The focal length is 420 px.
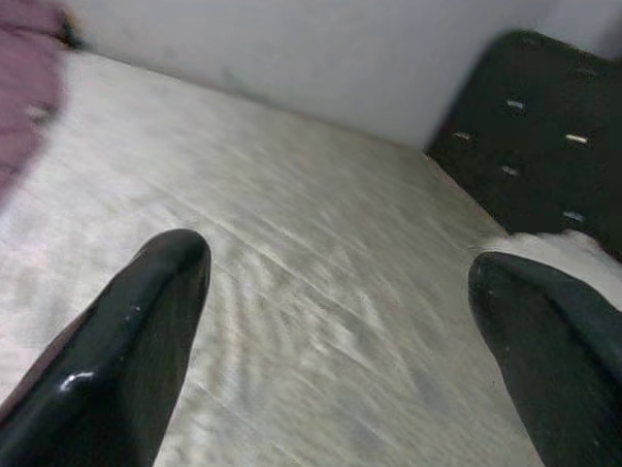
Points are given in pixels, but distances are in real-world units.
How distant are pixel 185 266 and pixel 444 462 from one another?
57.4 centimetres

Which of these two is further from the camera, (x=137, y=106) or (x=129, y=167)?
(x=137, y=106)

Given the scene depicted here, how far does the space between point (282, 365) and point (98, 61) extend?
1.026 meters

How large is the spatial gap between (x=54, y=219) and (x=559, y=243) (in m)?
1.061

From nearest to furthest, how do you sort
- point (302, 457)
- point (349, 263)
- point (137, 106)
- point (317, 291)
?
1. point (302, 457)
2. point (317, 291)
3. point (349, 263)
4. point (137, 106)

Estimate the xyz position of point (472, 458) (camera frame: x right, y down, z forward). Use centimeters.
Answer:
(21.9, 30.4, 56.4)

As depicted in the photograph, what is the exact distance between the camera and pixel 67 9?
3.713 ft

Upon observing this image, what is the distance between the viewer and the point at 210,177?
89.5 cm

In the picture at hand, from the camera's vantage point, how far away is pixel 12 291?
49.9 cm

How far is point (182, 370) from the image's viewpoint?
0.090 meters

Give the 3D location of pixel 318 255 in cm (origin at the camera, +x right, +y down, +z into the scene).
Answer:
(1.4, 4.3, 81.3)

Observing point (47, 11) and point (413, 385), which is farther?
point (47, 11)

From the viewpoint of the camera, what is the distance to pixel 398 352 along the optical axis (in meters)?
0.677

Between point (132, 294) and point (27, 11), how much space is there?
1.273 m

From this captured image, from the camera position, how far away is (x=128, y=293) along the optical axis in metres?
0.070

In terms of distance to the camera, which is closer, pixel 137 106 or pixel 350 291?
pixel 350 291

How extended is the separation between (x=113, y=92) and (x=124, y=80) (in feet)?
0.364

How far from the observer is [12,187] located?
637 millimetres

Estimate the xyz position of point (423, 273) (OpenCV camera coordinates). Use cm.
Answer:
(24.8, 8.8, 92.3)

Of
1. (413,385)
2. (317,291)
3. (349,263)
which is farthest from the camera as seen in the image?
(349,263)

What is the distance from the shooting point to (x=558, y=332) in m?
0.070

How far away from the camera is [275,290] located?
68.4 cm

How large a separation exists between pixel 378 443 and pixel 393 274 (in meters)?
0.397
